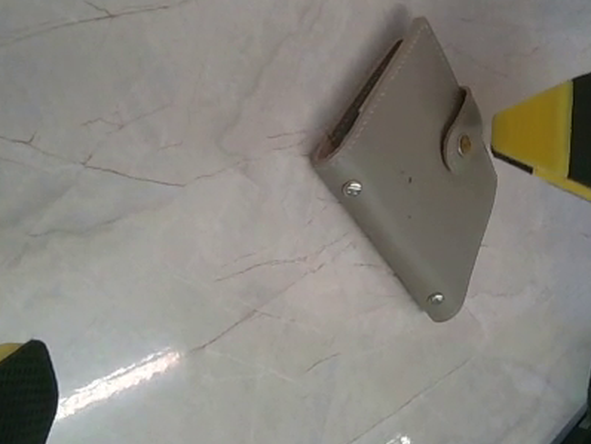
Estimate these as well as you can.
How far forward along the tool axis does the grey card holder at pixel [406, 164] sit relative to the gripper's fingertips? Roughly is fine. about 14 centimeters
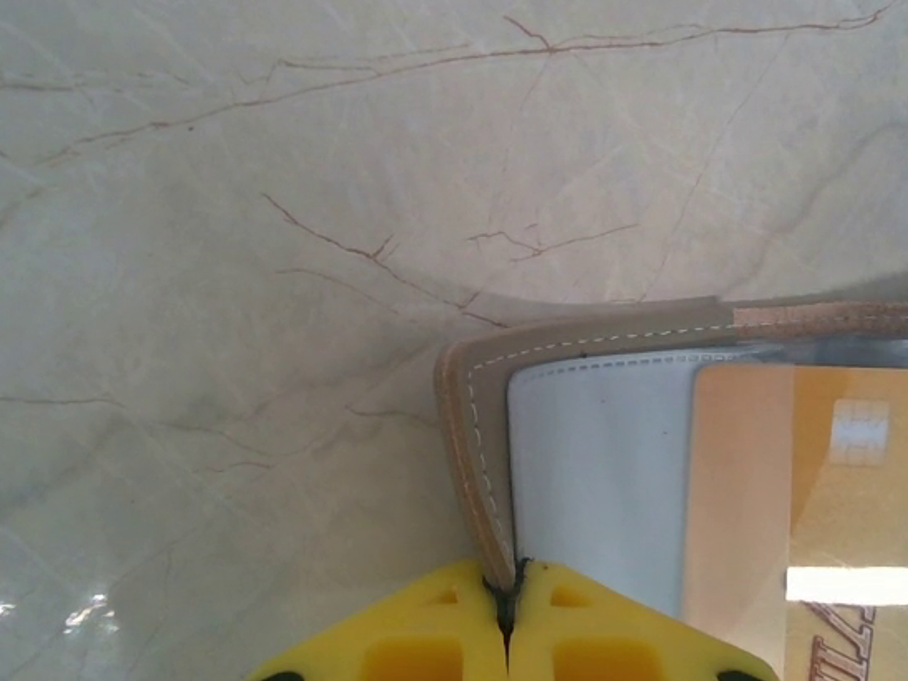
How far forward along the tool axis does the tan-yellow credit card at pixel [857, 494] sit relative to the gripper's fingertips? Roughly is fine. about 2 centimeters
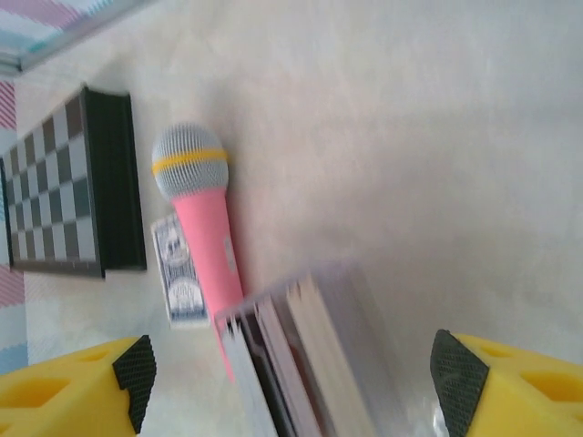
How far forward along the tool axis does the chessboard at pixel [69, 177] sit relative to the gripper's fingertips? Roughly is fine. about 28 centimeters
